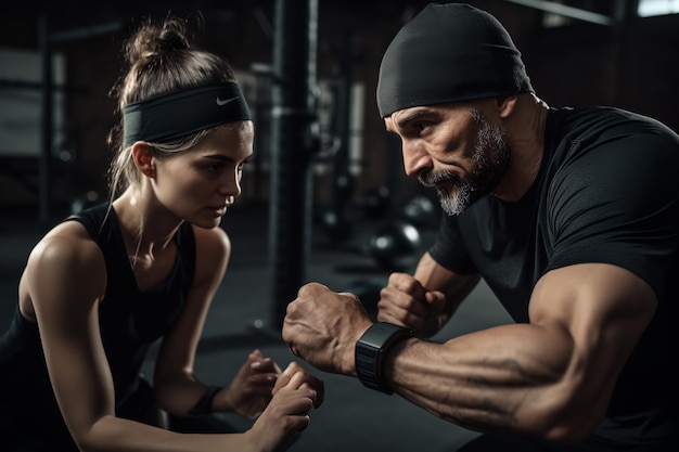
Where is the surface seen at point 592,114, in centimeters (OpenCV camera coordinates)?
(44, -19, 106)

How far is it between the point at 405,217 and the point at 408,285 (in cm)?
528

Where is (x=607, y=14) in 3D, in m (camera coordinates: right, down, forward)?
(3.39, -2.67, 7.75)

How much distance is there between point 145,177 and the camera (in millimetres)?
1176

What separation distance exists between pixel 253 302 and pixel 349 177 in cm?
219

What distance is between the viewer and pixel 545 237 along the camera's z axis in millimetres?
1053

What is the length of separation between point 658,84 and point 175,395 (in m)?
8.10

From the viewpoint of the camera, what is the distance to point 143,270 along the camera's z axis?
121 cm

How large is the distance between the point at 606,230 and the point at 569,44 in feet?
27.7

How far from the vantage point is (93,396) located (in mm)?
1019

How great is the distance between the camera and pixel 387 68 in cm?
107

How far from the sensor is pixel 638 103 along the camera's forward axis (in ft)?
25.9

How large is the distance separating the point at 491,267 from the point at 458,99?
1.36 feet

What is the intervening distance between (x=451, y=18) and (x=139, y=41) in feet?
1.99

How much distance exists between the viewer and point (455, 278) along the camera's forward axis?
4.59 ft

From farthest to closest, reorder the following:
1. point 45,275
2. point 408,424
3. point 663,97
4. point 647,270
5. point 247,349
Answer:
point 663,97
point 247,349
point 408,424
point 45,275
point 647,270

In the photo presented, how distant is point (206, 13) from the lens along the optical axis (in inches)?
192

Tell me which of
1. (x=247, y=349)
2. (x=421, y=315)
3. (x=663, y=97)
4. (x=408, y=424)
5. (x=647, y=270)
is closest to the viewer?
(x=647, y=270)

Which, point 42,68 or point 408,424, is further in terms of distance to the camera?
point 42,68

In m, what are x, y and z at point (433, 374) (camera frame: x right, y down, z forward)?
(0.12, 0.20, 0.81)

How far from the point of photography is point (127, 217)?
3.85 feet

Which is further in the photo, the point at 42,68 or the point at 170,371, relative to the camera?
the point at 42,68

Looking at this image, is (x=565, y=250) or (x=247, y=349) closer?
(x=565, y=250)
